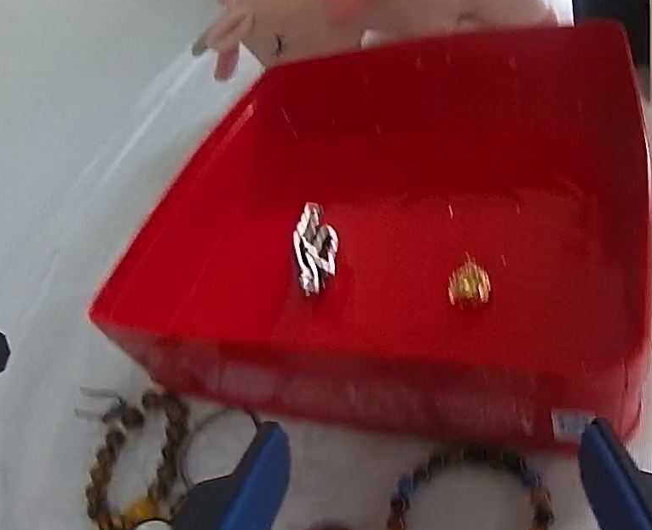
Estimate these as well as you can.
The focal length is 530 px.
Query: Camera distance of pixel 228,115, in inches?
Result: Somewhere near 13 inches.
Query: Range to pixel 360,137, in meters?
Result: Around 0.37 meters.
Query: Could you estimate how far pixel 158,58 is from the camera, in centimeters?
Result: Somewhere near 137 centimeters.
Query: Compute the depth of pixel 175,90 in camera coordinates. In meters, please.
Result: Pixel 175,90 sits about 0.62 meters away.
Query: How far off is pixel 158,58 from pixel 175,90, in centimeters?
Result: Looks like 88 centimeters.
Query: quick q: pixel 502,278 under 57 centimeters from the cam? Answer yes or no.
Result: Yes
